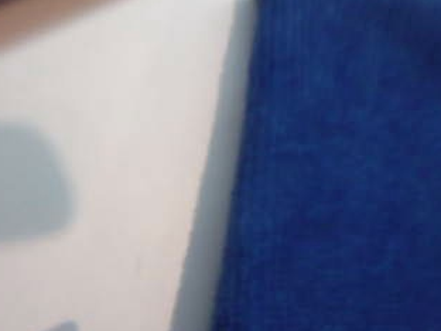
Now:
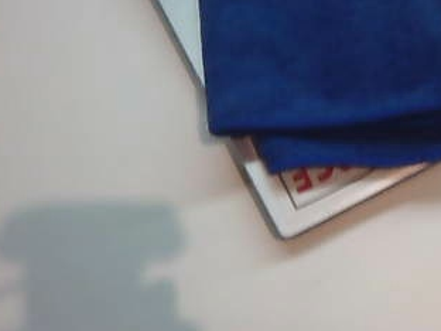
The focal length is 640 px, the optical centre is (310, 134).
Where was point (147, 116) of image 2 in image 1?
out of view
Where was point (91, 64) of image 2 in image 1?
out of view
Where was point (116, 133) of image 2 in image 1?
out of view
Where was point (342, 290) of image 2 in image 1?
out of view
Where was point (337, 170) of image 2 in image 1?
out of view
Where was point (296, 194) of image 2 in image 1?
out of view
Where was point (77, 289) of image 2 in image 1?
out of view
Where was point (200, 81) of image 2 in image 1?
out of view
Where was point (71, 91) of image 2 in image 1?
out of view
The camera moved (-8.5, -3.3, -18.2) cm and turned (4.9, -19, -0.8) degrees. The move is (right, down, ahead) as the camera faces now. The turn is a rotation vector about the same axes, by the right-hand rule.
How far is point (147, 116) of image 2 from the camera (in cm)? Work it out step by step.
In image 1: out of view, so can't triangulate
Depth ≈ 35.9 cm
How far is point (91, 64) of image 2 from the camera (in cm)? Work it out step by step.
In image 1: out of view, so can't triangulate
Depth ≈ 36.9 cm
